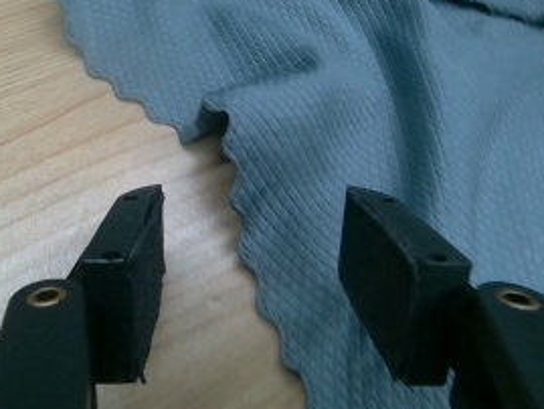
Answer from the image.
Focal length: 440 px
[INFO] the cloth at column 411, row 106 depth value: 5.4 in
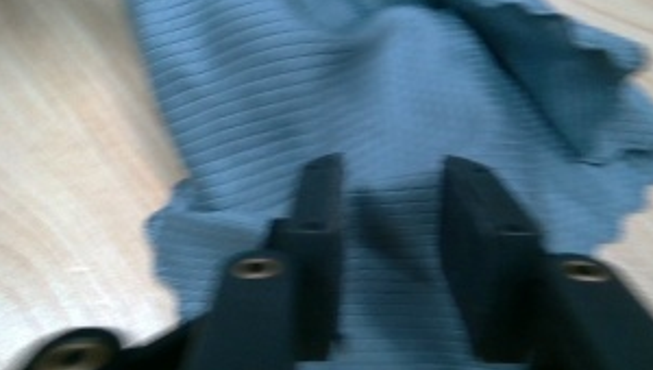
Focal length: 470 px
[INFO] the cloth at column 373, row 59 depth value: 4.4 in
